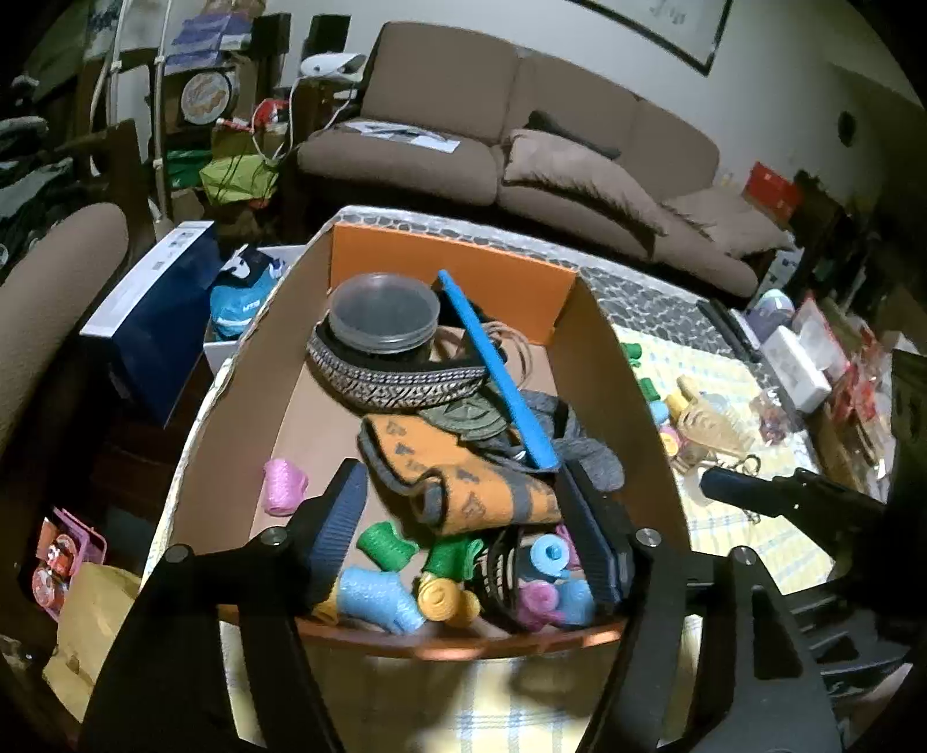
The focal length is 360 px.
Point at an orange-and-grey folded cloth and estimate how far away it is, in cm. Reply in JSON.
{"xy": [464, 480], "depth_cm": 17.0}
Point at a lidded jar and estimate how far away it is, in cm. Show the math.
Location: (382, 312)
Opposite edges: (327, 314), (438, 314)
Size in pixels = 438 - 327 = 111 px
Real size: about 8.1 cm
Depth = focal length * real size / size in pixels = 360 * 8.1 / 111 = 26.3 cm
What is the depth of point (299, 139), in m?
0.814
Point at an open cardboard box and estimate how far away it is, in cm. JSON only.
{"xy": [243, 400], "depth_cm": 17.1}
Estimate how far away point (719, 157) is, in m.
1.298
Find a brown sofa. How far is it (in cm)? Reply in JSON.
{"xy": [572, 95], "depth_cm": 115.6}
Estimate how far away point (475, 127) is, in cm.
122.7
